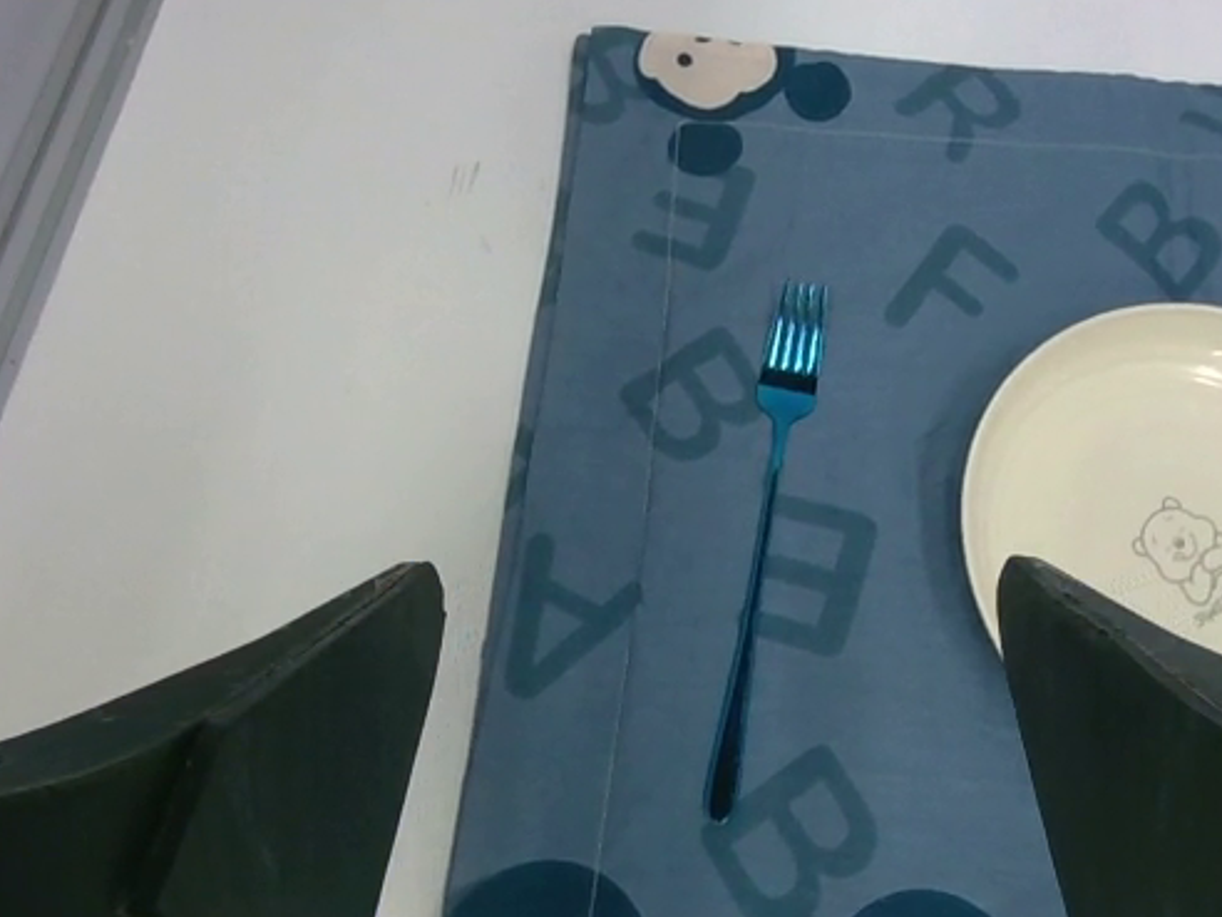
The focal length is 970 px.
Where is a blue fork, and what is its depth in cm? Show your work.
Position in the image: (793, 349)
Edge pixels: (719, 821), (803, 284)
Apparent size = sqrt((803 - 719)**2 + (821 - 284)**2) = 544 px
Real size ~ 22.1 cm
Depth = focal length * real size / apparent size = 970 * 22.1 / 544 = 39.4 cm
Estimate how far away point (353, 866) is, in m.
0.116
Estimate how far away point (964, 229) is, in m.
0.438
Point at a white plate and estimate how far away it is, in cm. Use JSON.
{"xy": [1190, 458], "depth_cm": 39.3}
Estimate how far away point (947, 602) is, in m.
0.370
